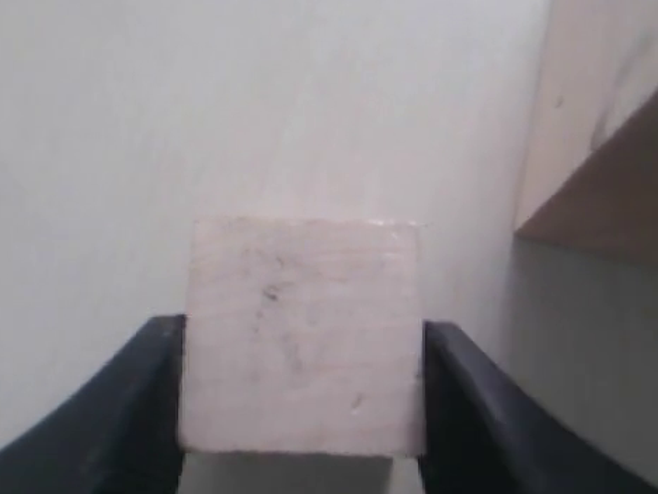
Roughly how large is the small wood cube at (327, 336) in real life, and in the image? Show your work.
Actual size ≈ 3.9 cm
Edges: (186, 333), (421, 339)
Size in the image = √((421 - 186)² + (339 - 333)²) = 235 px
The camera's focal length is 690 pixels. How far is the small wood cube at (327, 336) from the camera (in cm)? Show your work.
Distance from the camera = focal length · actual size / size in the image = 690 · 3.9 / 235 = 11.5 cm
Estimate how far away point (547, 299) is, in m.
0.16
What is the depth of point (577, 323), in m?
0.15
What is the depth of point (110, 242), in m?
0.17
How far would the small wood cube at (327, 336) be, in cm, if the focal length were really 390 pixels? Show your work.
Distance from the camera = focal length · actual size / size in the image = 390 · 3.9 / 235 = 6.5 cm
